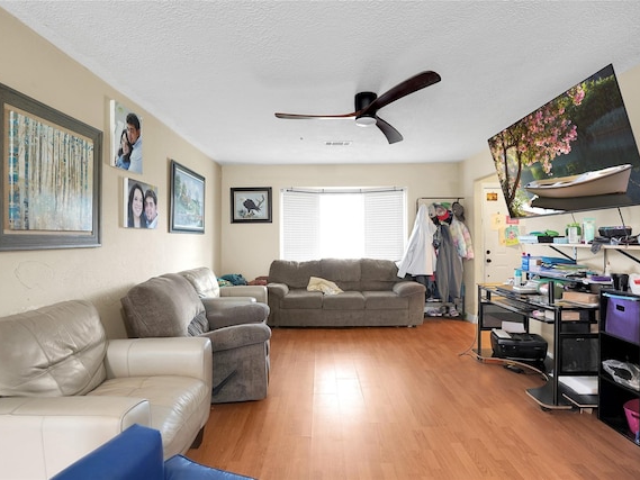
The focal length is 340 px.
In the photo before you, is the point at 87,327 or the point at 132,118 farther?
the point at 132,118

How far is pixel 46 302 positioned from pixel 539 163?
368 centimetres

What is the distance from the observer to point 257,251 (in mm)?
5587

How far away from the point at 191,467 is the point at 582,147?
2.98m

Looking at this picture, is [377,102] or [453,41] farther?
[377,102]

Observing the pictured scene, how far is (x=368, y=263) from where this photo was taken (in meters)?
5.36

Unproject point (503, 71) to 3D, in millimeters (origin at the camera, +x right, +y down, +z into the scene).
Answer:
(1307, -1207, 2469)

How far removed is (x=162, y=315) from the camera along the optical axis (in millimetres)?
2310

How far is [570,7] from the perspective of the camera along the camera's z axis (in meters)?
1.79

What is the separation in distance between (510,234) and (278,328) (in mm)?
3655

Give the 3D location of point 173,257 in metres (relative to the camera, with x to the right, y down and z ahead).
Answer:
(-1.63, 0.20, 3.71)

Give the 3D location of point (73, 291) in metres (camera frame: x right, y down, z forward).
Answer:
(-1.61, 0.34, 2.15)

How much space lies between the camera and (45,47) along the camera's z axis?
194 cm

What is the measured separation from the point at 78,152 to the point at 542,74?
3.28 meters

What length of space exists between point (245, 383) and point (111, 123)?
222 centimetres

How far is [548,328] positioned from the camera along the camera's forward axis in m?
3.41

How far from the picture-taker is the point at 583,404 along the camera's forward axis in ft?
7.87

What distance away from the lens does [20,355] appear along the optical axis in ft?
4.67

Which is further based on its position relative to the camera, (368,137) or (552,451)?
(368,137)

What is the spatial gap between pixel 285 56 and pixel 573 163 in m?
2.19

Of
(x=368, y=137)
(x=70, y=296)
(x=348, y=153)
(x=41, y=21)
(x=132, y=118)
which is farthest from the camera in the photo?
(x=348, y=153)

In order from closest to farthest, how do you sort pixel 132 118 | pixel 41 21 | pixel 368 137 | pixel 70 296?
1. pixel 41 21
2. pixel 70 296
3. pixel 132 118
4. pixel 368 137

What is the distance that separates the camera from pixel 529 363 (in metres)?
3.25
